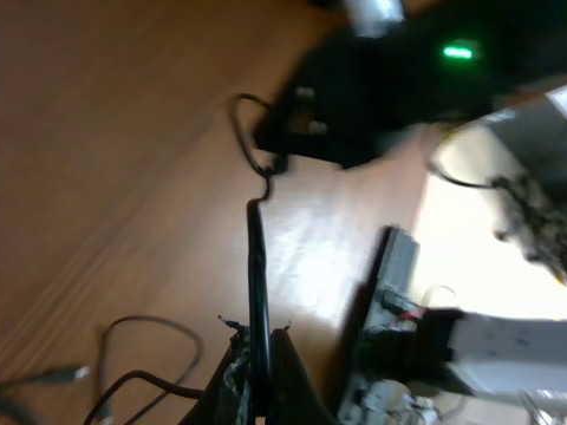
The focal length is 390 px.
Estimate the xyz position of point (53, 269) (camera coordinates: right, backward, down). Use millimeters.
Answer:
(-221, -359, 55)

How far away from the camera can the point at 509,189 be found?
2.520m

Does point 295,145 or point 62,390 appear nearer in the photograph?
point 295,145

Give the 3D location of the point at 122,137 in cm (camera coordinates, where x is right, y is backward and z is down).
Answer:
(-18.2, -42.4, -8.4)

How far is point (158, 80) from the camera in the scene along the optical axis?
46.6cm

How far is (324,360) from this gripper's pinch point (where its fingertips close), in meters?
0.443

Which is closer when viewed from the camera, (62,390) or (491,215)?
(62,390)

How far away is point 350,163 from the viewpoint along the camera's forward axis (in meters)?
0.197

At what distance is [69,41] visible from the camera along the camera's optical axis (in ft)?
1.365

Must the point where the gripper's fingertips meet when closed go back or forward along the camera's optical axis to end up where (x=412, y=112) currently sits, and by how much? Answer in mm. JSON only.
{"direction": "forward", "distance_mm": 99}

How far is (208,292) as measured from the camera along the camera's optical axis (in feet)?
1.438

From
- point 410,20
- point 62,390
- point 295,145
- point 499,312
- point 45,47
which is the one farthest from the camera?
point 499,312

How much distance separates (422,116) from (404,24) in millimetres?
45

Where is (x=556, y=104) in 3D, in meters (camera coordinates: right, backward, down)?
(1.622, -2.316, -0.642)

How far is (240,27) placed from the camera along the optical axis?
1.828ft

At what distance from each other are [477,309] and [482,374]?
1914mm

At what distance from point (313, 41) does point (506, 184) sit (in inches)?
91.59

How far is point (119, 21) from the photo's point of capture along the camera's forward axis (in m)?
0.455

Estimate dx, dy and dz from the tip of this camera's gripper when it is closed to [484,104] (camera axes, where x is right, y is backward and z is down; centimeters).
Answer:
(10.0, -8.9, -8.5)

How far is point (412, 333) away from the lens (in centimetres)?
46.6

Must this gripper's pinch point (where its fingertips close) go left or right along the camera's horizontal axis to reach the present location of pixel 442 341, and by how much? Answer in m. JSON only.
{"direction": "right", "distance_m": 0.171}

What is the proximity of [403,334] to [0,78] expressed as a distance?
0.527 meters

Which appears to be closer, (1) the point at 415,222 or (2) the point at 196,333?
(2) the point at 196,333

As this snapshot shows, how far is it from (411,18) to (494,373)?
0.330 meters

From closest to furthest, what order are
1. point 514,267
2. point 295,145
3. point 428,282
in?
point 295,145 < point 428,282 < point 514,267

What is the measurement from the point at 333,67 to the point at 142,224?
0.297 m

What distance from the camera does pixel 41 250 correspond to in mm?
357
